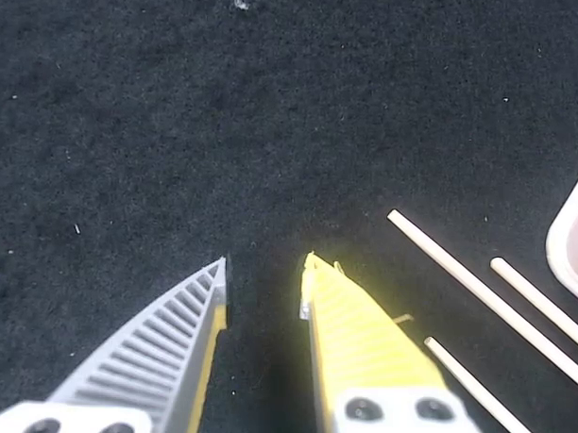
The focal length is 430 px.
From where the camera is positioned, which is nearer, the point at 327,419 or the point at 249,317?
the point at 327,419

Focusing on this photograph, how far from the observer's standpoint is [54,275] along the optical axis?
15.1cm

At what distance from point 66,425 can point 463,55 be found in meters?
0.210

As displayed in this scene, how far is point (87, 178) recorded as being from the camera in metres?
0.160

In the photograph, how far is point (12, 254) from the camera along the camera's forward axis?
0.150 metres

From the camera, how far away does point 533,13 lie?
0.217 meters

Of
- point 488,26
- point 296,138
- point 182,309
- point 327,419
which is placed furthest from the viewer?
point 488,26

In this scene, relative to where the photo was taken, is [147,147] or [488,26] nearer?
[147,147]

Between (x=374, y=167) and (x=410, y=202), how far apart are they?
0.021 meters

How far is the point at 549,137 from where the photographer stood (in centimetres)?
20.2

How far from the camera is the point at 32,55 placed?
0.545 feet

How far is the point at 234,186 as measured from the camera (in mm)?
170

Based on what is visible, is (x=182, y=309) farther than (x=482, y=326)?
No

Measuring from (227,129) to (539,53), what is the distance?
0.159 m

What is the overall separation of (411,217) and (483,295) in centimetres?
4.2

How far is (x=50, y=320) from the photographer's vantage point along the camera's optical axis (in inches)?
5.80

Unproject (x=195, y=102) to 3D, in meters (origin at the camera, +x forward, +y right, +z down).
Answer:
(0.174, -0.038, -0.047)

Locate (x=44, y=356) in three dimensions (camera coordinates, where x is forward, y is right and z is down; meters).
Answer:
(0.145, -0.083, 0.047)

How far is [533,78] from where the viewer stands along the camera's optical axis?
0.208 metres

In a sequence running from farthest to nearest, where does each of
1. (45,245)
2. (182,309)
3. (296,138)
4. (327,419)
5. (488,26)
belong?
(488,26)
(296,138)
(45,245)
(182,309)
(327,419)

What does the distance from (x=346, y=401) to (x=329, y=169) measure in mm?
114

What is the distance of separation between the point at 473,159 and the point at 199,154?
4.69 inches

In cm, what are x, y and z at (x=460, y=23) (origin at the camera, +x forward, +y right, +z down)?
(20.7, 8.2, -9.3)
